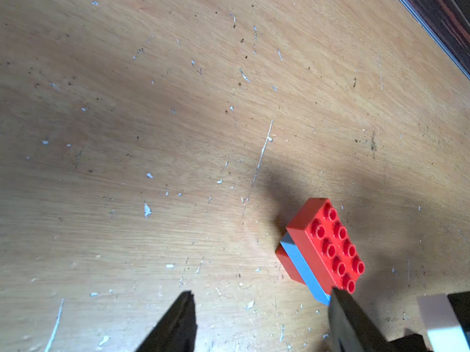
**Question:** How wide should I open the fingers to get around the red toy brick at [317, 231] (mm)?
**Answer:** 34 mm

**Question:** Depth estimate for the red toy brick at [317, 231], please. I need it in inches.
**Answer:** 6.6 in

